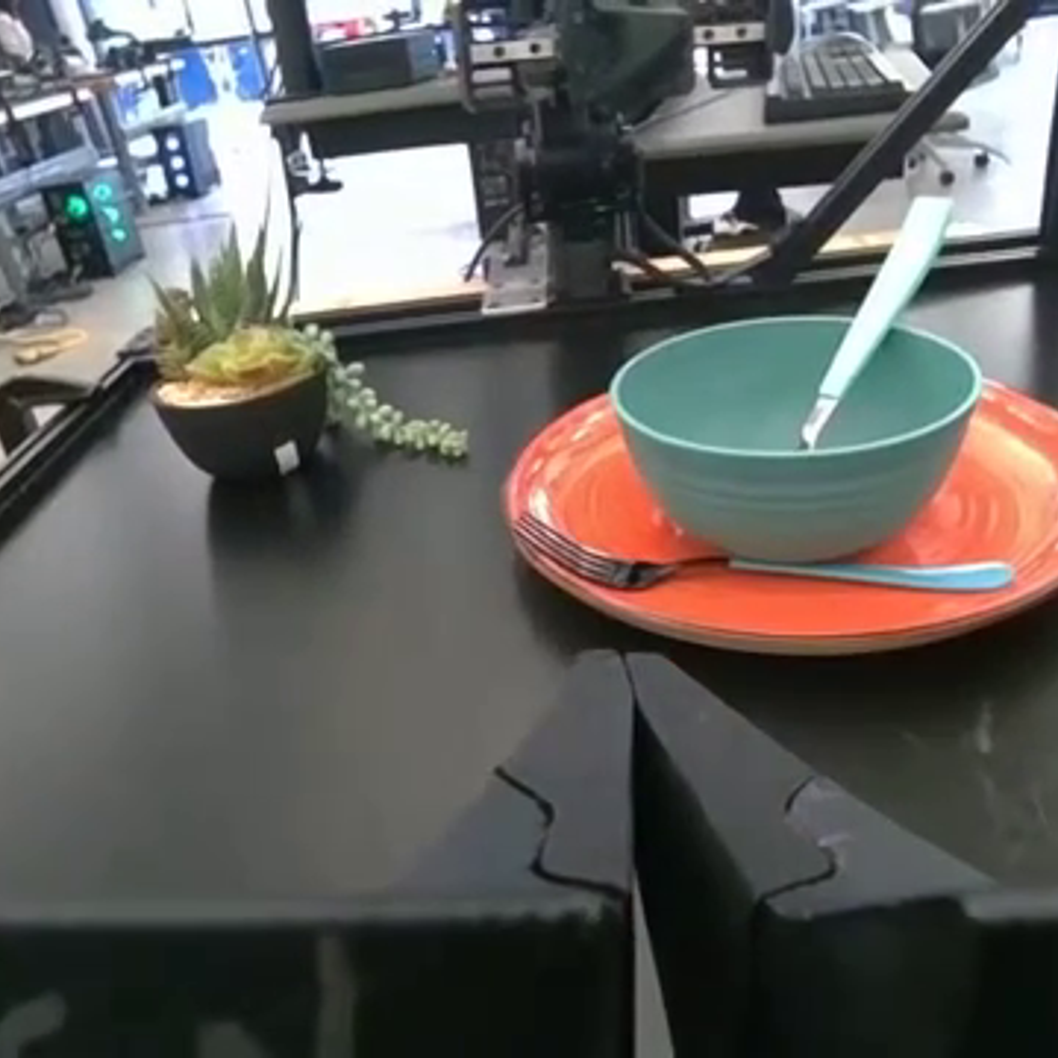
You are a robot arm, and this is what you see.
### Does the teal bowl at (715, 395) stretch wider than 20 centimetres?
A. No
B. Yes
A.

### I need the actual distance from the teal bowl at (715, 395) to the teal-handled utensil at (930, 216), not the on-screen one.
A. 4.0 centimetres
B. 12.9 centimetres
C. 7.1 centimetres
B.

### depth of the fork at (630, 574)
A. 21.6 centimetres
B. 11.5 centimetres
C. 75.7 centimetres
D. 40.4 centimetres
D.

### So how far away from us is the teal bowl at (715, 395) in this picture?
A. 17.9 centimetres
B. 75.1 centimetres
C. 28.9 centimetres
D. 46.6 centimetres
D.

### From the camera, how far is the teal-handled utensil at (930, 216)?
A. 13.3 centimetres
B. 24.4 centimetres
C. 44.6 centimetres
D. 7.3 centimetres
C.

